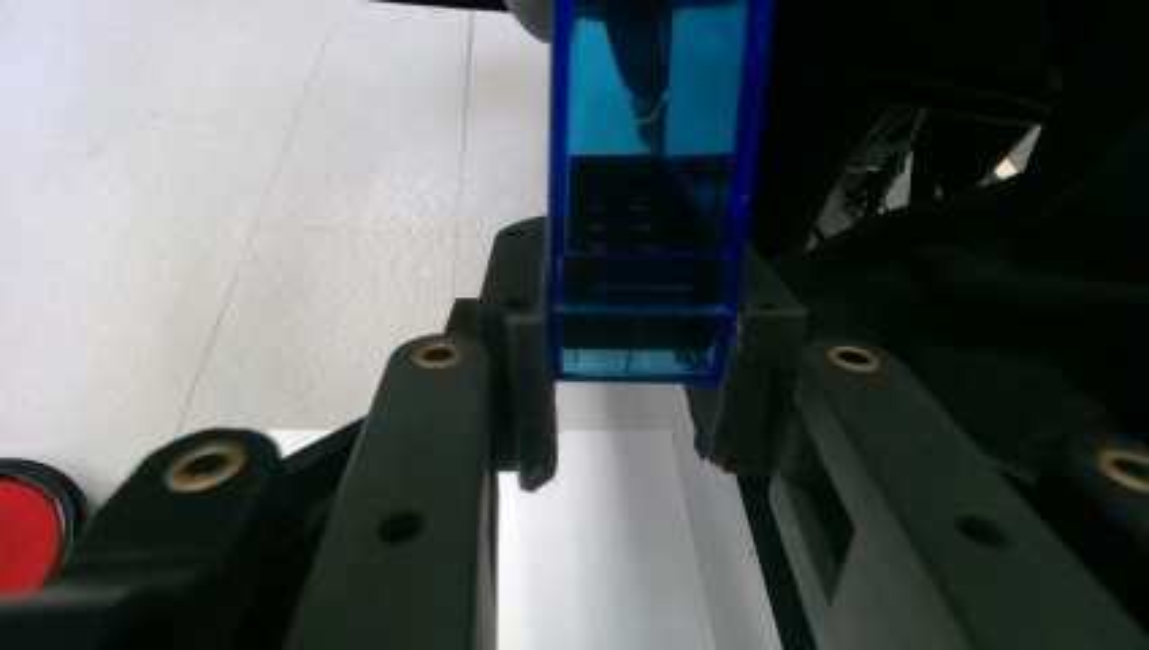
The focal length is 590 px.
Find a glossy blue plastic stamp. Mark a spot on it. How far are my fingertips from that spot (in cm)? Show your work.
Where the fingertips would meet: at (600, 299), depth ~ 10.8 cm
Glossy blue plastic stamp: at (657, 60), depth ~ 8.3 cm
Forward = object depth - fingertip depth = 8.3 - 10.8 = -2.5 cm
Right of the fingertips ~ 0.7 cm
Down from the fingertips ~ -3.3 cm
Distance = sqrt(forward**2 + right**2 + down**2) = sqrt((-2.5)**2 + 0.7**2 + (-3.3)**2) = 4.2 cm
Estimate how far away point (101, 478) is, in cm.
18.9
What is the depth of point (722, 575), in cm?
19.9
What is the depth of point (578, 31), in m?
0.08
